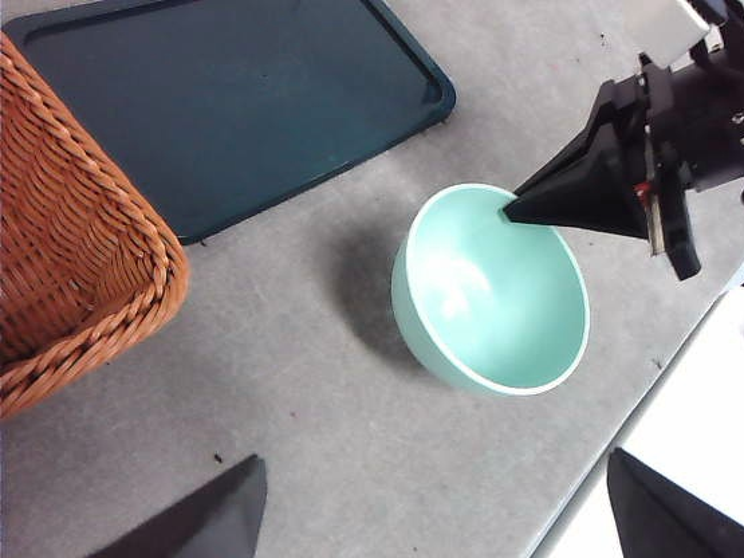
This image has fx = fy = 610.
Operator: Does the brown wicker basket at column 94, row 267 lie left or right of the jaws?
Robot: Looks like left.
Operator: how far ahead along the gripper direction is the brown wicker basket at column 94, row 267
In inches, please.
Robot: The brown wicker basket at column 94, row 267 is 7.0 inches ahead.
